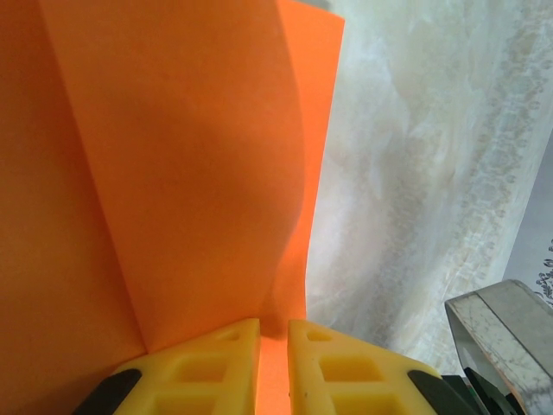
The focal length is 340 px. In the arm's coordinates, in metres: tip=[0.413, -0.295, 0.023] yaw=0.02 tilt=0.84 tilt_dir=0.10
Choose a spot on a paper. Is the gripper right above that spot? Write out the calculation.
Paper: pixel (191, 173)
Where the gripper would land: (269, 331)
Error right in the image ≈ -0.019 m
Error up in the image ≈ 0.049 m
Image right, in the arm's axes = (cos(yaw), sin(yaw)) = (cos(0.02), sin(0.02)) = (1.000, 0.020)
Image up, in the arm's axes = (-sin(yaw), cos(yaw)) = (-0.020, 1.000)
Move = error right × image right + error up × image up = -0.019 × (1.000, 0.020) + 0.049 × (-0.020, 1.000) = (-0.020, 0.049) m
Goal = tip + move = (0.413, -0.295) + (-0.020, 0.049) = (0.393, -0.246) m
Distance to move = √((-0.020)² + 0.049²) = 0.053 m
Lined up (within 0.02 m)? 0.053 ≥ 0.02, so no
